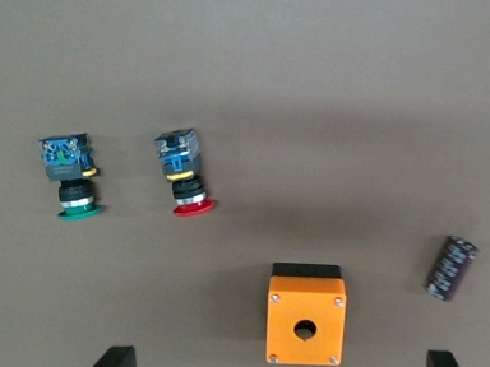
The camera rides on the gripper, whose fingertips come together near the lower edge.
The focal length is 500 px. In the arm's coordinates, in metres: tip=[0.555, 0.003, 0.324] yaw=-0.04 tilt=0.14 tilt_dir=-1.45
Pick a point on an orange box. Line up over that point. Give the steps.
Orange box: at (308, 292)
Spot straight below the gripper: (295, 158)
Offset right in the image ≈ 0.010 m
Offset up in the image ≈ -0.115 m
Image right, in the arm's axes = (cos(yaw), sin(yaw)) = (cos(-0.04), sin(-0.04)) = (0.999, -0.040)
Image up, in the arm's axes = (-sin(yaw), cos(yaw)) = (0.040, 0.999)
Move = offset right * image right + offset up * image up = 0.010 * (0.999, -0.040) + (-0.115) * (0.040, 0.999) = (0.005, -0.115) m
Goal = tip + move = (0.555, 0.003) + (0.005, -0.115) = (0.560, -0.112) m
Length of the move = sqrt(0.005^2 + (-0.115)^2) = 0.115 m
Already lined up (within 0.02 m)? 0.115 >= 0.02, so no
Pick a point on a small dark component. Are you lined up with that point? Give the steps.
Small dark component: at (458, 254)
Spot straight below the gripper: (295, 158)
Offset right in the image ≈ 0.160 m
Offset up in the image ≈ -0.096 m
Image right, in the arm's axes = (cos(yaw), sin(yaw)) = (cos(-0.04), sin(-0.04)) = (0.999, -0.040)
Image up, in the arm's axes = (-sin(yaw), cos(yaw)) = (0.040, 0.999)
Move = offset right * image right + offset up * image up = 0.160 * (0.999, -0.040) + (-0.096) * (0.040, 0.999) = (0.156, -0.102) m
Goal = tip + move = (0.555, 0.003) + (0.156, -0.102) = (0.711, -0.099) m
Length of the move = sqrt(0.156^2 + (-0.102)^2) = 0.186 m
Lined up (within 0.02 m)? 0.186 >= 0.02, so no
